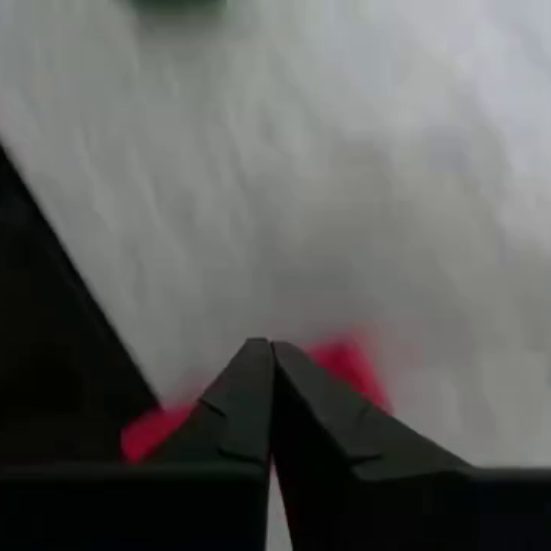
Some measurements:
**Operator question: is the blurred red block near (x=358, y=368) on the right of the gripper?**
Yes

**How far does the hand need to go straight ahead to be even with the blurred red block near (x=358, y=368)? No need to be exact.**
Roughly 2 centimetres

